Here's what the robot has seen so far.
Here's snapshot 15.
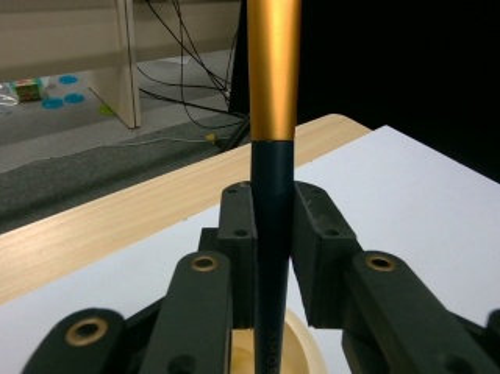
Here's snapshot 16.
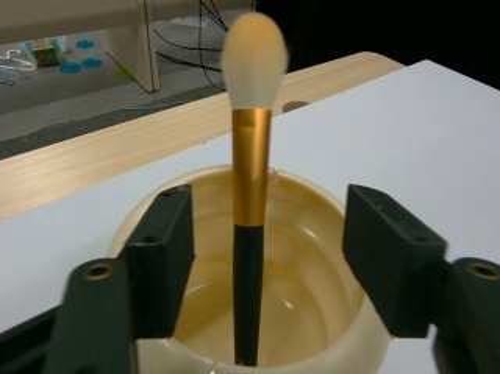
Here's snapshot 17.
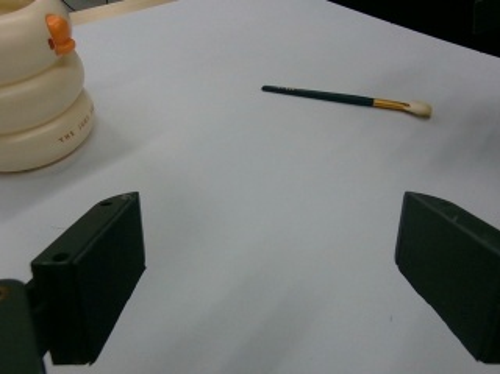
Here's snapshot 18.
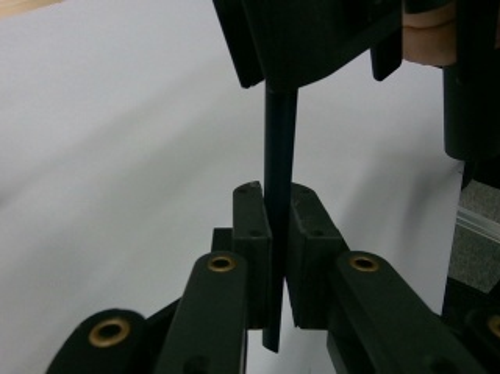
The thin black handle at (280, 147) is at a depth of eight centimetres.
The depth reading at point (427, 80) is forty-two centimetres.
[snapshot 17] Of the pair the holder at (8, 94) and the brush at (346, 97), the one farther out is the brush.
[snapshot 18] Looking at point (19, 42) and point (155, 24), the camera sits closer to point (19, 42).
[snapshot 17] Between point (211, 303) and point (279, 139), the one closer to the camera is point (211, 303).
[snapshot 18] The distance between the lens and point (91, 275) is nineteen centimetres.
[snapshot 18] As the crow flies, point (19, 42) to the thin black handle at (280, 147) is thirty-eight centimetres.
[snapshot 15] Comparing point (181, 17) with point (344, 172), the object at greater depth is point (181, 17).
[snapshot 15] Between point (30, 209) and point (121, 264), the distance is one hundred seventeen centimetres.
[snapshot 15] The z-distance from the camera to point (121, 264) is thirty centimetres.
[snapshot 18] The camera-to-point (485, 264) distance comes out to ninety-two centimetres.
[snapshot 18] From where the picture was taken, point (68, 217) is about twenty-one centimetres away.
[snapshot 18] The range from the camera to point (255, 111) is thirty-two centimetres.
